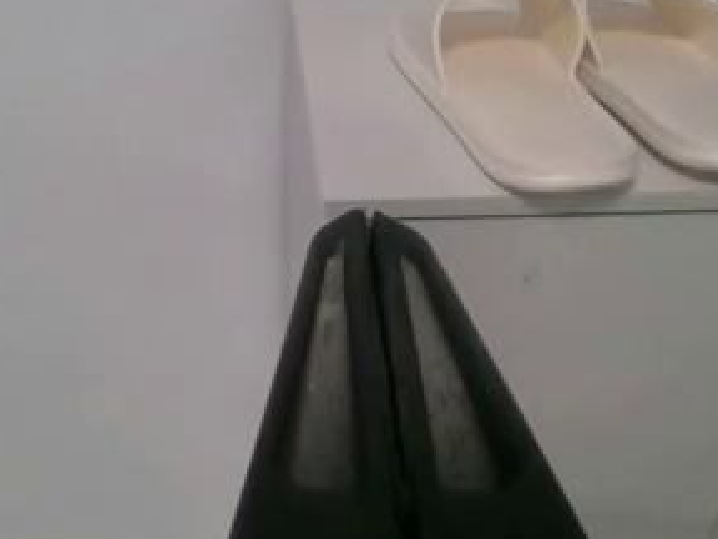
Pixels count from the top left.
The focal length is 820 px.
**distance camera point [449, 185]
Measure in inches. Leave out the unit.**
11.8

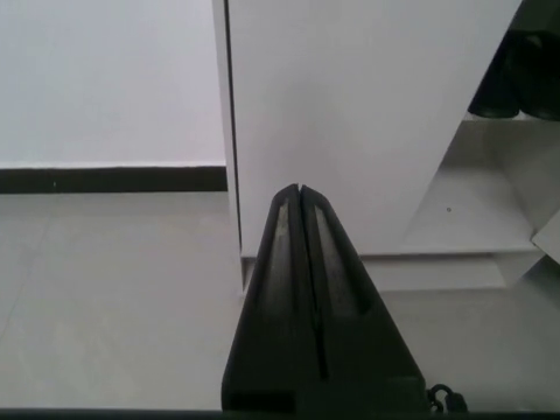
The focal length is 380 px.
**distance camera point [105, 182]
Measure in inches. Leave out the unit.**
25.4

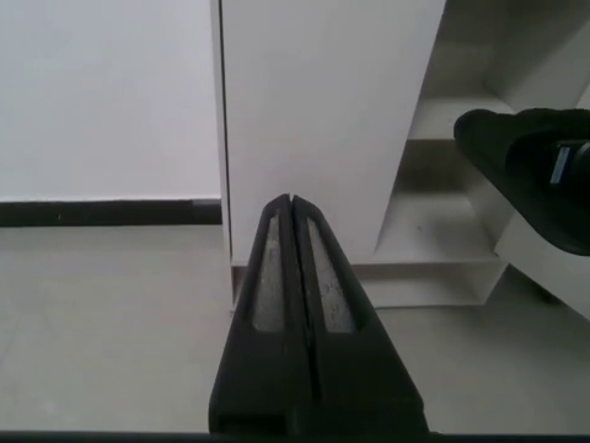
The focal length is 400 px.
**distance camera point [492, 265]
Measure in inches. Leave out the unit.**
26.9

